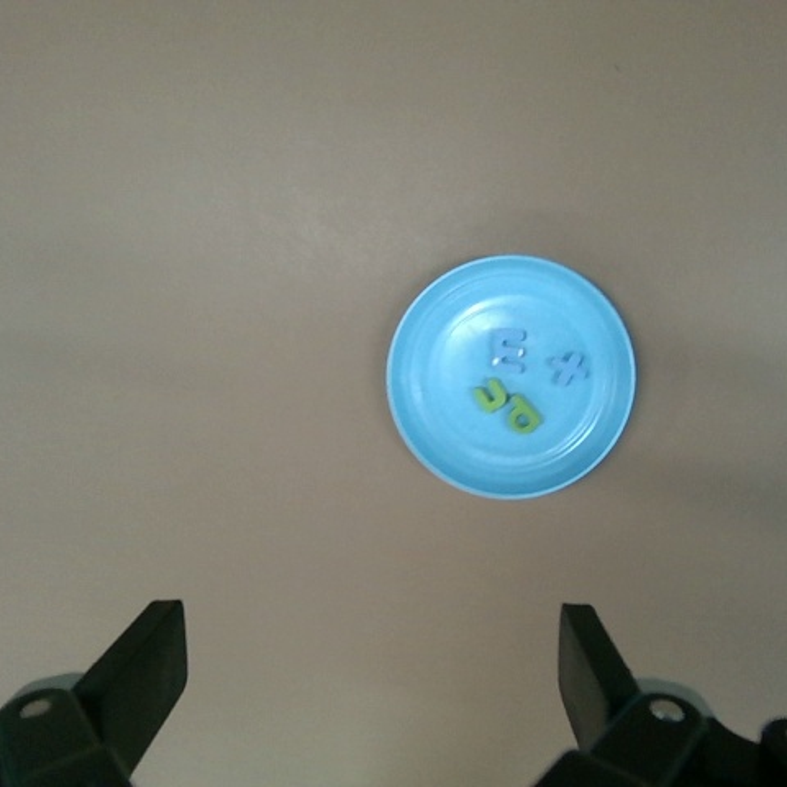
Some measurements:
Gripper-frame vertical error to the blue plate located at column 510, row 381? up by 5 centimetres
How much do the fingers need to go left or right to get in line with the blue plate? right by 9 centimetres
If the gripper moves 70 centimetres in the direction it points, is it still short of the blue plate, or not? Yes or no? no
